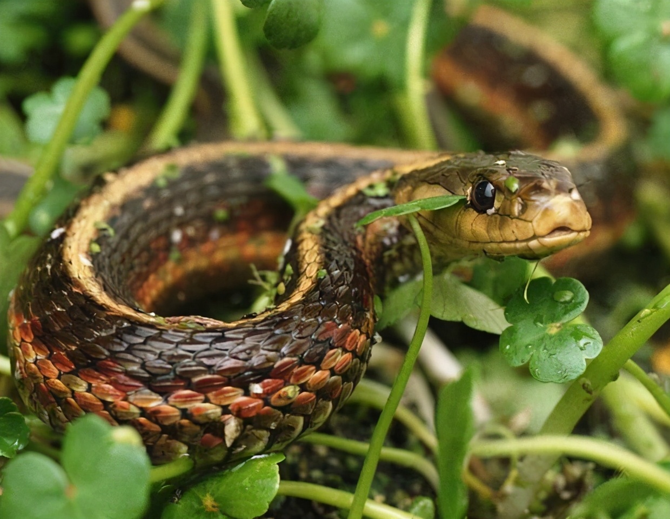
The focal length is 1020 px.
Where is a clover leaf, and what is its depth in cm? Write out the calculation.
Pixel: (549, 330)
Opposite edges: (544, 278), (555, 381)
Size in pixels = √((555 − 544)² + (381 − 278)²) = 104 px
Actual size ≈ 1.3 cm
Distance = focal length × actual size ÷ size in pixels = 1020 × 1.3 ÷ 104 = 12.8 cm
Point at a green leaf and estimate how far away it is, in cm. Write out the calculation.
Pixel: (412, 208)
Opposite edges: (356, 224), (464, 197)
Size in pixels = √((464 − 356)² + (224 − 197)²) = 111 px
Actual size ≈ 1.3 cm
Distance = focal length × actual size ÷ size in pixels = 1020 × 1.3 ÷ 111 = 11.9 cm
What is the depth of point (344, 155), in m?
0.185
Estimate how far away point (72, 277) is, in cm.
13.5
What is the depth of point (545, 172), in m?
0.128
